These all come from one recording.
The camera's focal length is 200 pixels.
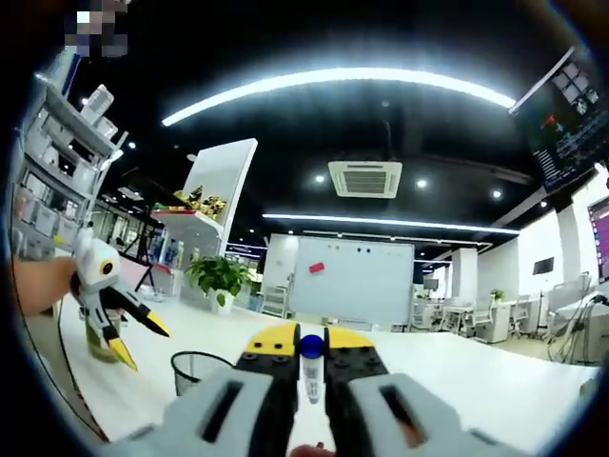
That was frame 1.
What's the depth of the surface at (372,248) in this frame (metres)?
roughly 1.43m

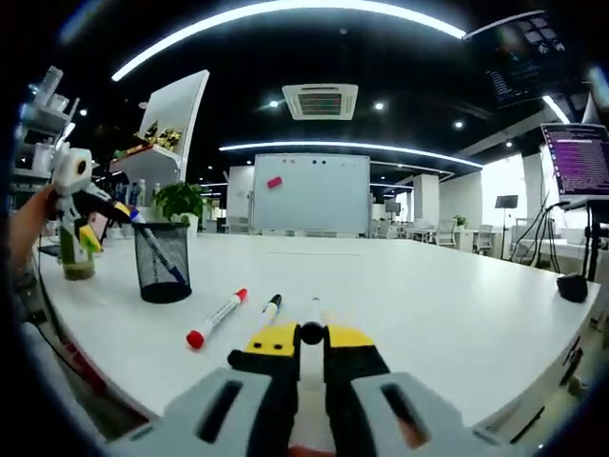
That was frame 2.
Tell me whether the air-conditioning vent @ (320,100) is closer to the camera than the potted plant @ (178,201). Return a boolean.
false

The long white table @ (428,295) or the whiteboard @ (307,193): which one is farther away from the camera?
the whiteboard

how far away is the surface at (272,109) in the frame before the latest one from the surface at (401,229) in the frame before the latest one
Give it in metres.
roughly 4.20m

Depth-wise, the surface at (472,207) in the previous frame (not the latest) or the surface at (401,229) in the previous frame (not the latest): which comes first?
the surface at (472,207) in the previous frame (not the latest)

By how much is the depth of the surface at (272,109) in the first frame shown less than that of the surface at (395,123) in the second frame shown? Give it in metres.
1.11m

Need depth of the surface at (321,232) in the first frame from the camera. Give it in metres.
roughly 5.65m

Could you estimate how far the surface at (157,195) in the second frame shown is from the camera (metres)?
roughly 0.86m

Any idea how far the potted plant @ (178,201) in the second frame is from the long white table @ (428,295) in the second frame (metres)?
roughly 1.07m

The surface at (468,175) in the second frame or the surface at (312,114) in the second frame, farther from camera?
the surface at (468,175) in the second frame

